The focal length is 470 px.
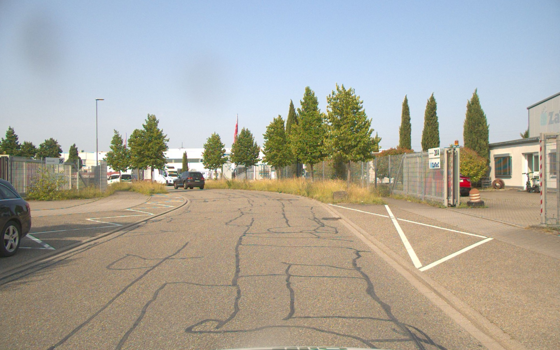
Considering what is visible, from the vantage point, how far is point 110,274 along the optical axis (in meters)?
7.24

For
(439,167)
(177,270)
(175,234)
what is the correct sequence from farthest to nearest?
(439,167), (175,234), (177,270)

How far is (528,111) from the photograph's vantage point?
168ft

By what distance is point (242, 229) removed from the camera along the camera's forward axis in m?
12.2

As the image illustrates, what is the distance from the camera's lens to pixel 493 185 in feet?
99.6

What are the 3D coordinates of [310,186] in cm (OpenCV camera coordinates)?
(149, 77, 2710)

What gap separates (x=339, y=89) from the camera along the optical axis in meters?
23.2

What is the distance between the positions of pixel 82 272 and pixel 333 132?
52.8 ft

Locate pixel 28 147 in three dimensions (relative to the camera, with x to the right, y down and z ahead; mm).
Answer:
(-33241, -3061, 61091)

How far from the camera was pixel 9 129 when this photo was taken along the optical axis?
66.5 meters

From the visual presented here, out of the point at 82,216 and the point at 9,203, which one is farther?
the point at 82,216

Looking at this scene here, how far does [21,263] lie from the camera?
826 cm

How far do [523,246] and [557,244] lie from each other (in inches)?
28.4

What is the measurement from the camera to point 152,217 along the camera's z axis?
54.0 feet

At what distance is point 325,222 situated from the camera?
1390cm

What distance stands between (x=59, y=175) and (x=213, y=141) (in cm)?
2603

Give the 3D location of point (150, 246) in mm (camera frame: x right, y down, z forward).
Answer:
(-2878, 1511, 10109)

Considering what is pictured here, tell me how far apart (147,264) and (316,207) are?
12236 millimetres

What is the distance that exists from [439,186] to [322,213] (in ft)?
16.6

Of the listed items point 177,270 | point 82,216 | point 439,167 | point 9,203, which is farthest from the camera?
point 439,167

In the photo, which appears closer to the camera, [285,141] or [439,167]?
[439,167]

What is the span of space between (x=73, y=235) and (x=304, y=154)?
19.6m

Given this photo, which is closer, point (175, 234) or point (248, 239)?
point (248, 239)
